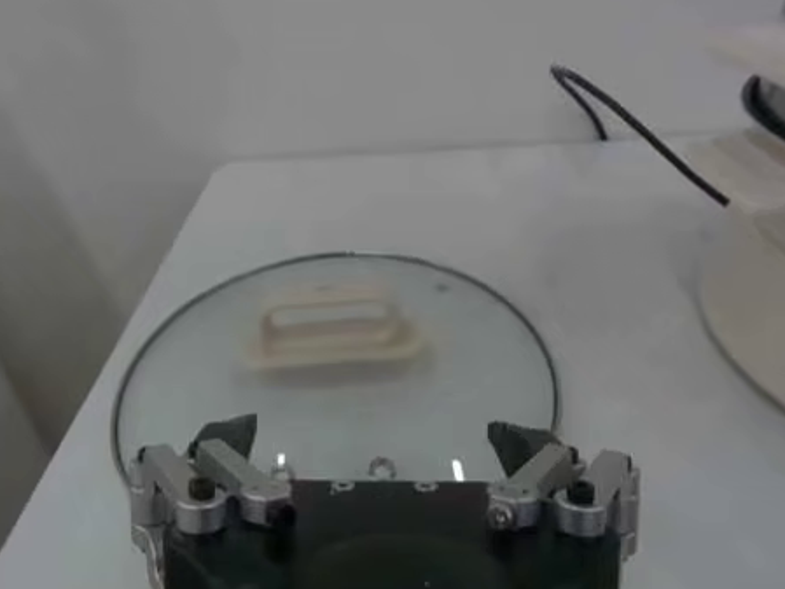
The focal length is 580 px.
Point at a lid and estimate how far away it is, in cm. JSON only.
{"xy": [369, 350], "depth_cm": 34.8}
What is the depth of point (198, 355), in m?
0.40
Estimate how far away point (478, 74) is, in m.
0.63
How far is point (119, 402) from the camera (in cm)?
36.8
